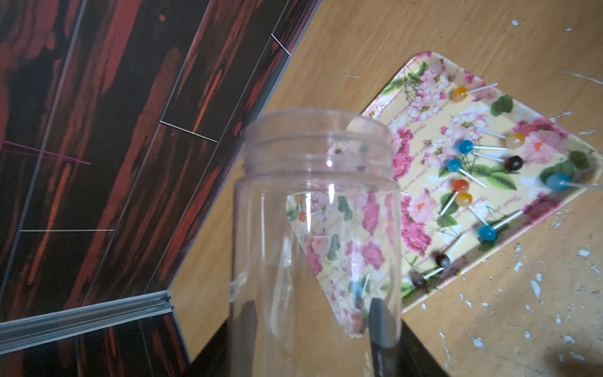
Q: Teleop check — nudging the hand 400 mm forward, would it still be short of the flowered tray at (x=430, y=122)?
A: no
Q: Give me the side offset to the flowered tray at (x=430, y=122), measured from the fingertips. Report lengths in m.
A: The left/right gap between the gripper fingers and the flowered tray at (x=430, y=122) measures 0.15 m to the right.
